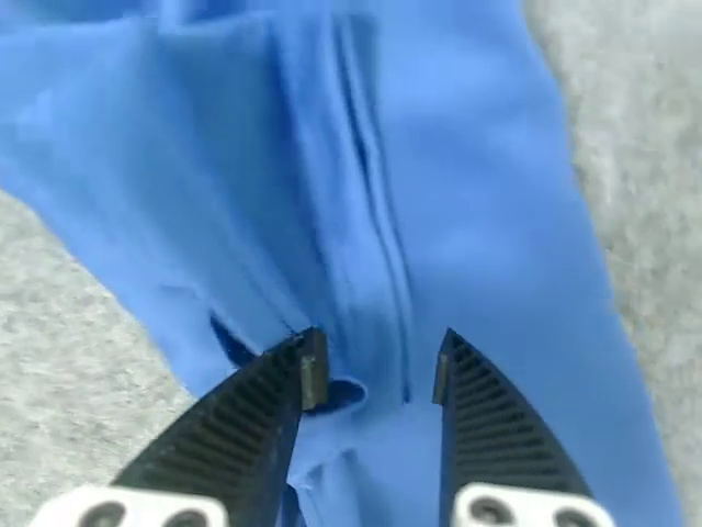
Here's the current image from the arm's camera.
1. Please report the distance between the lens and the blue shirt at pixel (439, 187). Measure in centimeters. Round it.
13
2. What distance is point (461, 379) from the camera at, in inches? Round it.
4
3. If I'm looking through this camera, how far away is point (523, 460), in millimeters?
85
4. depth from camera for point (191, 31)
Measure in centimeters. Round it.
11
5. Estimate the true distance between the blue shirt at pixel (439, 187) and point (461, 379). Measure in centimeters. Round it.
5
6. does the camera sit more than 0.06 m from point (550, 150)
Yes.
